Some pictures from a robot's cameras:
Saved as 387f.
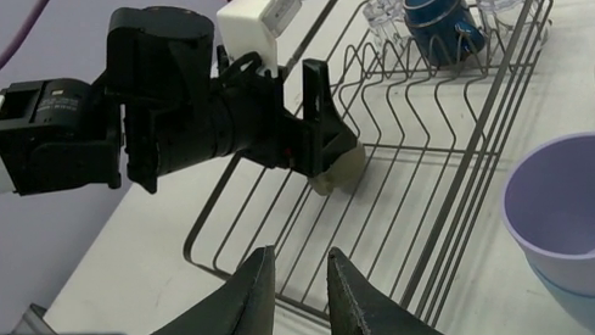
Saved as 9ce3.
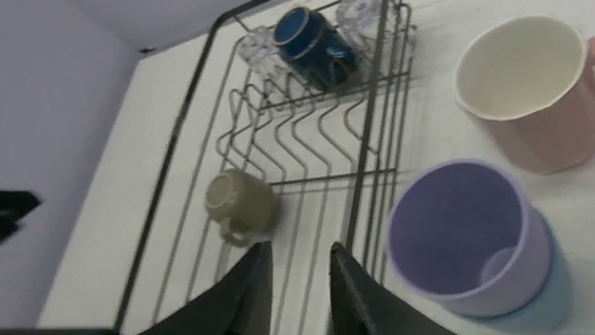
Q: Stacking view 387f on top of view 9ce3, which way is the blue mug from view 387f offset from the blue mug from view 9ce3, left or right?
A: Right.
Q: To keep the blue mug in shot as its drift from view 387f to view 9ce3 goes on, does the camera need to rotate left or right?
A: Left.
